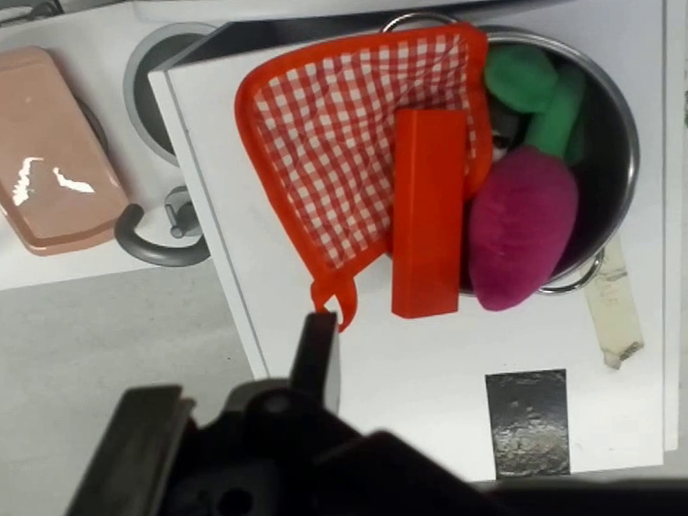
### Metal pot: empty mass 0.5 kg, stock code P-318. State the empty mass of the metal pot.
The empty mass of the metal pot is 0.5 kg.

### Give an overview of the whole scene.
Seen from above, a white surface holds a metal pot with soft green and magenta items, along with a checked fabric pot holder and a bright red-orange block. To the left are a pinkish tray and a grey curved fixture on another white surface. Dark gripper parts fill the bottom edge of the view.

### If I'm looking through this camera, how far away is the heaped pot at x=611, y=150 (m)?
0.283m

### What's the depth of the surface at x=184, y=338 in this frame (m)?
1.456m

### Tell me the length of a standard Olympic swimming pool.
A standard Olympic swimming pool is 50 metres long.

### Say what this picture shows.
A dark gripper reaches toward a metal pot holding plush toys, with a red checked pot holder and a red-orange block lying partly over it.

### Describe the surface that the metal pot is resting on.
It is resting on a flat white surface with a few pieces of tape stuck to it.

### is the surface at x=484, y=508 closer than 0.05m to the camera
No

